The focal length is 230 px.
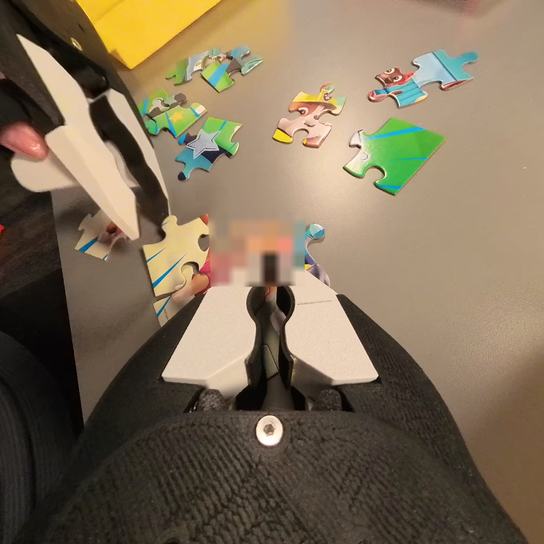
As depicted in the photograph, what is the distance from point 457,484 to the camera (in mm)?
45

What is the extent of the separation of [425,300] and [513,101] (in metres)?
0.164

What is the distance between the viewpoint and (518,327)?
117 mm

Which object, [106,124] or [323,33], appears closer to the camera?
[106,124]

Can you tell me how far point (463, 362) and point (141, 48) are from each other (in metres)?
0.452

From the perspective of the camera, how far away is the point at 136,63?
294mm

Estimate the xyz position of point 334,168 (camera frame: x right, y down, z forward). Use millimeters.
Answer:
(49, -80, 177)

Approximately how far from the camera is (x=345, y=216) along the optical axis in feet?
0.528

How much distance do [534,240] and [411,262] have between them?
0.213 feet

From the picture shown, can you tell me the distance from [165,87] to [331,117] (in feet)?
0.684

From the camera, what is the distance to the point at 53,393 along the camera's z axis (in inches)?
9.49

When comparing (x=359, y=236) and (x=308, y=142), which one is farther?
(x=308, y=142)

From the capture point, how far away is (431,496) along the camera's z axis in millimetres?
41

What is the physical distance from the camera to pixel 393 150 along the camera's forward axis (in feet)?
0.557

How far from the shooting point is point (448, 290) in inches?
5.13

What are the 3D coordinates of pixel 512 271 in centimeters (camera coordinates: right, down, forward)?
(13.4, -0.1, 12.7)

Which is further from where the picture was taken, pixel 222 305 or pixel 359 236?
pixel 359 236

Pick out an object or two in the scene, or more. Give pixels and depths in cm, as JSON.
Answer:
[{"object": "box", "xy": [141, 26], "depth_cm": 27.2}, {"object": "table", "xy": [441, 265], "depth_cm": 13.6}]
